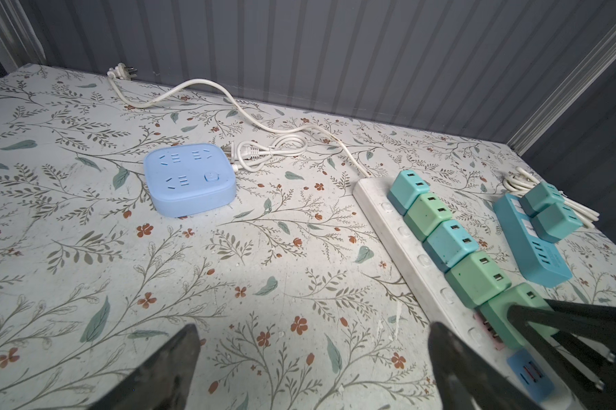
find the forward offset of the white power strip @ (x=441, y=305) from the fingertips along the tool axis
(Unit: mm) 115 mm more.
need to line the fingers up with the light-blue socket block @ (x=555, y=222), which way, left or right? The answer is right.
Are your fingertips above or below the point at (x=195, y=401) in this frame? In the frame, the fingertips are above the point at (x=195, y=401).
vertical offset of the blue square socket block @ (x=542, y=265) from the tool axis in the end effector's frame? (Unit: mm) In the gripper's own frame, the vertical correction needed to align with the blue square socket block @ (x=542, y=265) is 130 mm down.
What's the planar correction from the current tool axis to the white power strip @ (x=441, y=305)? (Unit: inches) The alignment correction needed for the white power strip @ (x=441, y=305) in the gripper's own frame is 5.6 in right and 4.6 in down.
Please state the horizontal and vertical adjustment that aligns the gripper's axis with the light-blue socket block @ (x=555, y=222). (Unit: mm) To center the light-blue socket block @ (x=555, y=222) on the tool axis, the gripper moves 368 mm right and 90 mm down.
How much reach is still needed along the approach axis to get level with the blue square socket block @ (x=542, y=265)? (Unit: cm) 19.0 cm along the approach axis.
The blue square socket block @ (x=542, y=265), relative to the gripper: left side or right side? My answer: right.
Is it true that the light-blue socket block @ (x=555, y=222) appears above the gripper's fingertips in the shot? Yes.
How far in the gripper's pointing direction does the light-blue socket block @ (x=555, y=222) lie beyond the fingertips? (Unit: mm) The light-blue socket block @ (x=555, y=222) is 232 mm ahead.
